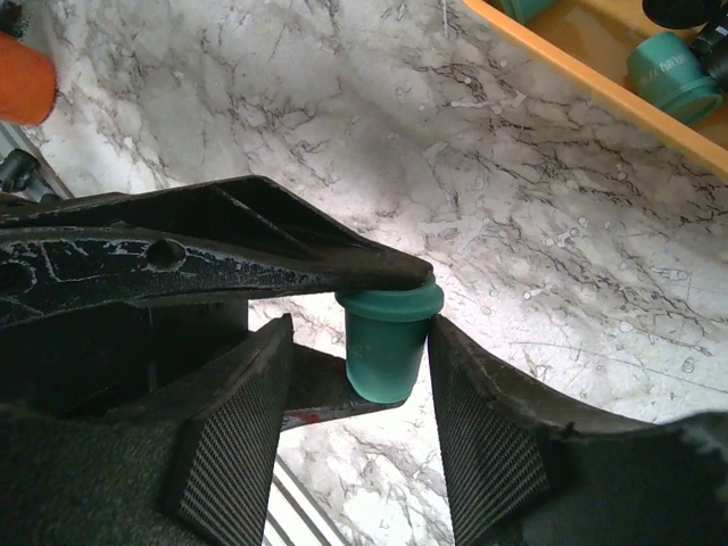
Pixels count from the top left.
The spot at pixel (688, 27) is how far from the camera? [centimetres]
22.9

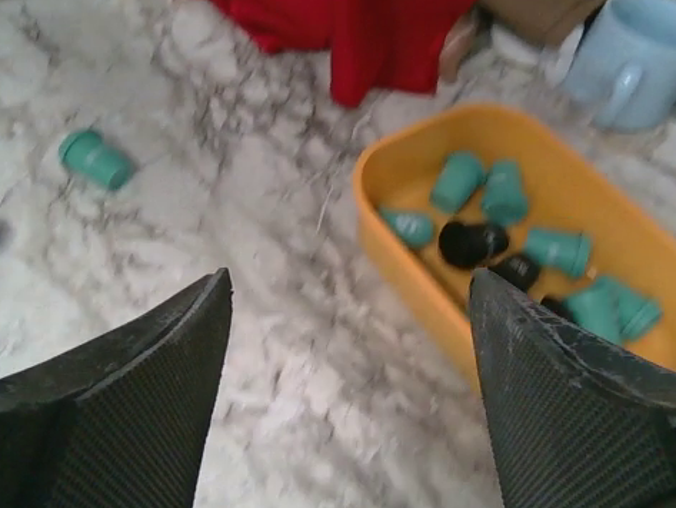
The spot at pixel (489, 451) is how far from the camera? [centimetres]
33.3

